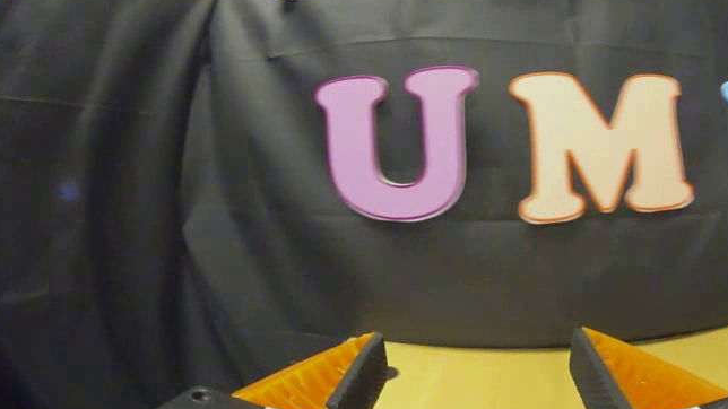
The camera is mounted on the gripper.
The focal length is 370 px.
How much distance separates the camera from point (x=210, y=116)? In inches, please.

34.9in

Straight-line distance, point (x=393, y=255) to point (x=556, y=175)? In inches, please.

14.4in

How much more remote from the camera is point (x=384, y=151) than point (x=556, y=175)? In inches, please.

5.2in

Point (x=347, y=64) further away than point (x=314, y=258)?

no

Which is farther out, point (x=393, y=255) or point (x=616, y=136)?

point (x=393, y=255)

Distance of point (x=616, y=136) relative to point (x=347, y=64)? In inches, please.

21.4in

